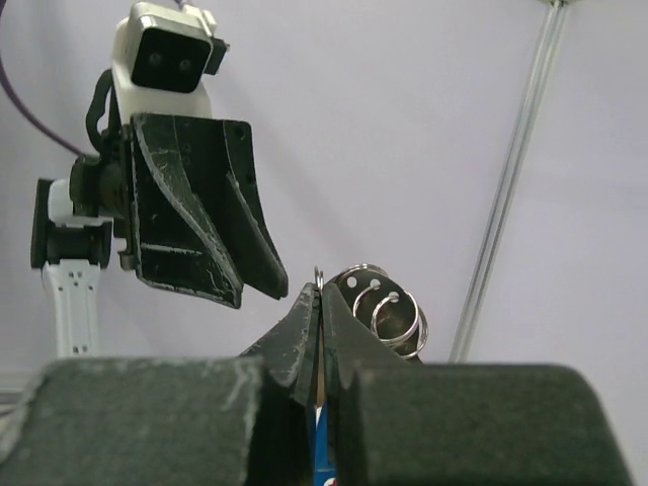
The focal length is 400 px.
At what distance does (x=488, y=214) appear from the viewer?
0.934 m

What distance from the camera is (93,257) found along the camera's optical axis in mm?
533

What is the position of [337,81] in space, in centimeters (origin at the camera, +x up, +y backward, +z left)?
(31.7, -75.9, -2.3)

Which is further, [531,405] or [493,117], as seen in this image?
[493,117]

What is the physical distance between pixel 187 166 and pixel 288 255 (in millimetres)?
581

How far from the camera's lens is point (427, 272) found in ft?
3.026

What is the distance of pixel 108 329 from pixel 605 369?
889 millimetres

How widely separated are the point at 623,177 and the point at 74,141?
0.943m

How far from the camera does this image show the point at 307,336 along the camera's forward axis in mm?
93

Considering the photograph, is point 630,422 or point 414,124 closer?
point 630,422

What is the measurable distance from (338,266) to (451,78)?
0.464 metres

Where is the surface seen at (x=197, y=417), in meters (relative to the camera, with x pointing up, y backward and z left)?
(-0.014, -0.031, 0.010)

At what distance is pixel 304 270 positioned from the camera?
83.0 centimetres

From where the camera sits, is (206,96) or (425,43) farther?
(425,43)

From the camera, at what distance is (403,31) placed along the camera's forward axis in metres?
0.774

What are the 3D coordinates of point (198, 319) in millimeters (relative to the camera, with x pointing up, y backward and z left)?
(-148, -788, 254)

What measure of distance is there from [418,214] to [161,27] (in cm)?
73.1

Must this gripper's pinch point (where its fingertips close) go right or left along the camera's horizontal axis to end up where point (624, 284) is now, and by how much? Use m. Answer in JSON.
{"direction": "right", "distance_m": 0.501}

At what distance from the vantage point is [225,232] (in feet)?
0.794

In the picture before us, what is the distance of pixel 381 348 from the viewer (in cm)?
8.7

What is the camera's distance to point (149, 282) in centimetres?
22.9

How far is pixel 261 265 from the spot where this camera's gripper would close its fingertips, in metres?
0.078

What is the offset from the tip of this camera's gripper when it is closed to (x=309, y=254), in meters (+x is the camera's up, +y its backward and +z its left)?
(-0.001, -0.675, 0.032)

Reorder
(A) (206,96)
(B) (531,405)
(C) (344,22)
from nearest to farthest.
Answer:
1. (B) (531,405)
2. (A) (206,96)
3. (C) (344,22)

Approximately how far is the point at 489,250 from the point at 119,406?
0.988 m

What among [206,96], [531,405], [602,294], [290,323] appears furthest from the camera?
[602,294]

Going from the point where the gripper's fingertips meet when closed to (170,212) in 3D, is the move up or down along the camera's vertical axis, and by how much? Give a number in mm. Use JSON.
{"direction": "up", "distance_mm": 38}
